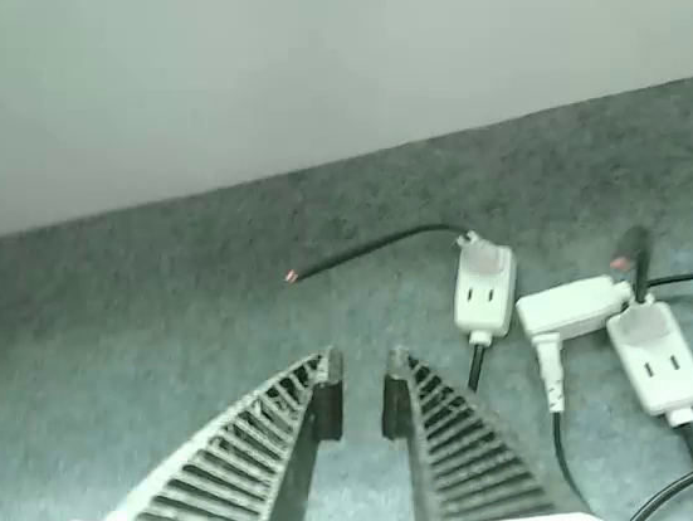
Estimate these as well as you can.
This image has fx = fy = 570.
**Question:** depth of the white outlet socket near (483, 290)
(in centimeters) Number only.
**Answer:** 31.1

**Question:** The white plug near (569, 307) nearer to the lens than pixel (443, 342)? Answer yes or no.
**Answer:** Yes.

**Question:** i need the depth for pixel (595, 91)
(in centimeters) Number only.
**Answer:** 34.7

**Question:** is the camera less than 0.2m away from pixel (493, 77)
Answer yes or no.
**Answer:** No.

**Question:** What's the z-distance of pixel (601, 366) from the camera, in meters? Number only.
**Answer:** 0.287

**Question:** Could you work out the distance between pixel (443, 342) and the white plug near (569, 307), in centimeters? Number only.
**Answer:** 7.7

